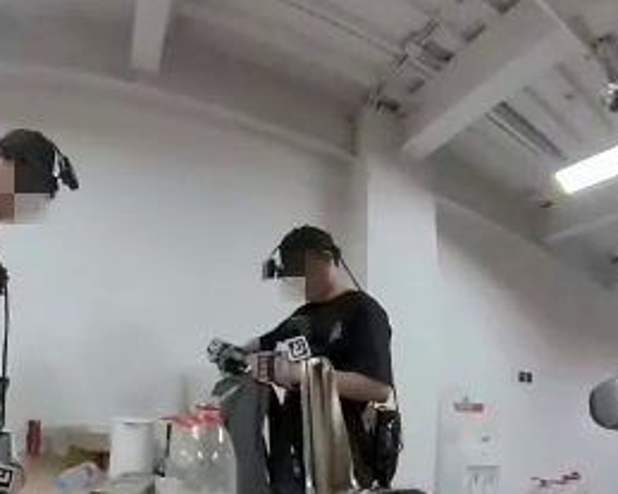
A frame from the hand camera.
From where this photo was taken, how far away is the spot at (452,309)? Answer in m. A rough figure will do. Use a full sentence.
The range from the camera to the spot at (452,309) is 2.29 m.

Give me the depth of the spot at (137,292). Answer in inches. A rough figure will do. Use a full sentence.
The spot at (137,292) sits 59 in from the camera.

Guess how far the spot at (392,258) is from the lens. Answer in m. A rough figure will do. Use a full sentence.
Relative to the camera, the spot at (392,258) sits at a depth of 1.94 m.

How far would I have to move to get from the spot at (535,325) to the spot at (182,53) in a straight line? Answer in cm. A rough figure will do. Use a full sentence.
distance from the spot at (535,325) to the spot at (182,53) is roughly 312 cm

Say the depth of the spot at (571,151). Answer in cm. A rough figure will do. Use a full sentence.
From where the picture was taken, the spot at (571,151) is about 238 cm away.

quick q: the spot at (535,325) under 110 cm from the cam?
No

